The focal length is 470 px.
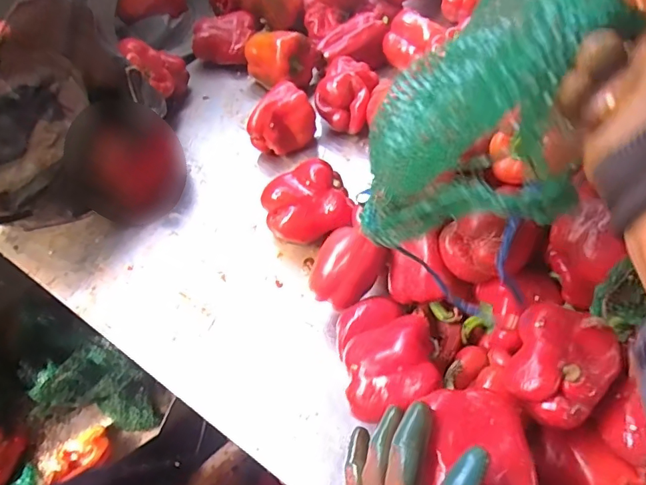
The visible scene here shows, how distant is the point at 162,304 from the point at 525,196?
1.486 ft

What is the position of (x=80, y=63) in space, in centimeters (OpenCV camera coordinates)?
(-31.8, -23.5, 61.9)

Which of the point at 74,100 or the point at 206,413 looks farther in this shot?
the point at 74,100

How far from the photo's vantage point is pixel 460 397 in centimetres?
37.1

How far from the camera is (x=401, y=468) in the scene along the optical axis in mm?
340

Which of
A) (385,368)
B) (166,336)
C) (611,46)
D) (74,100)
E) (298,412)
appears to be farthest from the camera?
(74,100)

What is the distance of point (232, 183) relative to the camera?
2.270 ft

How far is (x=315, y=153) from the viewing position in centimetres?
72.6

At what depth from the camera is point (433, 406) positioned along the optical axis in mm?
370

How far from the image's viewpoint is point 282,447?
0.478 m

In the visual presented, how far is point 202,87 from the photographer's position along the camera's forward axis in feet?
2.694

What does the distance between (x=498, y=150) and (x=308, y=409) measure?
0.347 meters

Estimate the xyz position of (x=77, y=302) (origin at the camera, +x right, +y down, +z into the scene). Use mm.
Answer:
(-306, 74, 587)

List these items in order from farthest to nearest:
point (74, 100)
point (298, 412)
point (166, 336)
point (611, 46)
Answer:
point (74, 100) → point (166, 336) → point (298, 412) → point (611, 46)

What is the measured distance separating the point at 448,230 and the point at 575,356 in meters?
0.157

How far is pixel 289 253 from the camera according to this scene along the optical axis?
61.5 centimetres

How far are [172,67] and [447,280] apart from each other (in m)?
0.572

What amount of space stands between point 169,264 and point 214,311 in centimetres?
9.5

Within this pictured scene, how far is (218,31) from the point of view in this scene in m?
0.816

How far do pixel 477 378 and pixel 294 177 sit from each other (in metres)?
0.314

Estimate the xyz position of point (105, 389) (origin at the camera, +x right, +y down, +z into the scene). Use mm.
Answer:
(-386, 261, 836)

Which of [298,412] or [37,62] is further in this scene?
[37,62]
